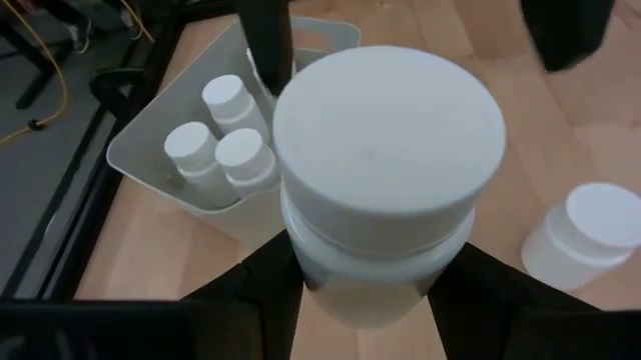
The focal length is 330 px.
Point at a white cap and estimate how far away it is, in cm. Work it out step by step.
Position in the image: (190, 141)
Edges: (172, 160), (211, 133)
Apparent span = sqrt((211 - 172)**2 + (160 - 133)**2) = 47 px
Physical span ~ 3.4 cm
Depth = focal length * physical span / apparent span = 330 * 3.4 / 47 = 23.9 cm
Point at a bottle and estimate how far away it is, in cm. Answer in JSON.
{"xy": [245, 158], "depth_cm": 22.2}
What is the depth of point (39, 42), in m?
2.256
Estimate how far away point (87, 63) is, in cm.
218.0
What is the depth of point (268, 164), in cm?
23.7
